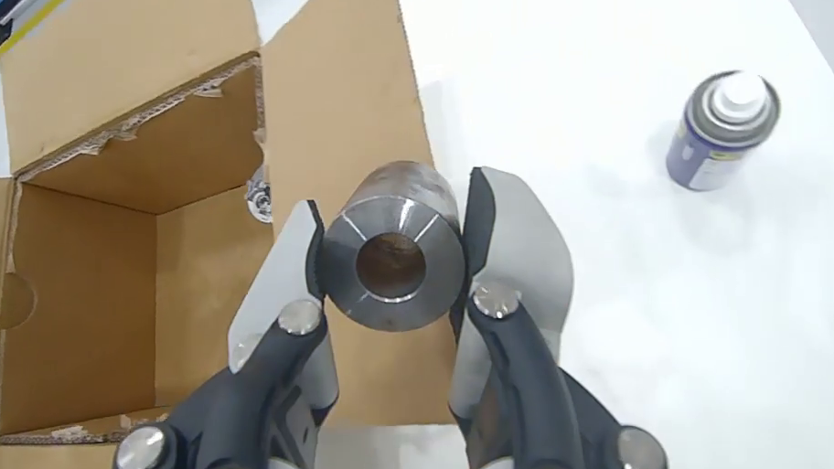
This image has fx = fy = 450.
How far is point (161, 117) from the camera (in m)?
0.337
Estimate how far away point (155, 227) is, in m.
0.518
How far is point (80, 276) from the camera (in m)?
0.430
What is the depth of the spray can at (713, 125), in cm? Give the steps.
Physical span ≈ 4.0 cm
Edge pixels: (686, 106), (749, 152)
Apparent span = √((749 − 686)² + (152 − 106)²) = 78 px
Distance from the camera = focal length × physical span / apparent span = 450 × 4.0 / 78 = 23.1 cm
